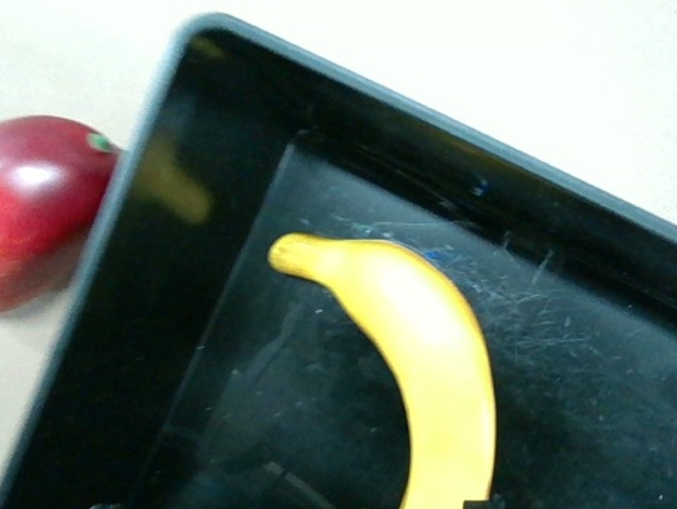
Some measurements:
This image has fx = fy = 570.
- How far into the scene is the point at 189,502, counting from the camera in centimeters?
- 26.7 centimeters from the camera.
- How far does the point at 346,138 lie from the point of view of this shot in centimeters?
- The point at 346,138 sits about 23.9 centimeters away.
- How far apart are the point at 36,287 and the point at 346,138 in real space, point to point in centimeters?
- Roughly 15.1 centimeters in a straight line.
- Farther one, the point at 655,471 or the point at 195,96?
- That would be the point at 655,471.
- Could you work out the distance between the point at 189,502 and the point at 346,471 in centimeters?
- Roughly 8.0 centimeters in a straight line.
- How far is the point at 195,96 located from the point at 655,471 in centimeters?
- It's about 22.6 centimeters.
- distance camera the point at 346,471
I need it in centimeters.
- Around 25.2 centimeters.
- Estimate how far from the lens the point at 36,287 is. I need it in centimeters.
- 25.0 centimeters, roughly.
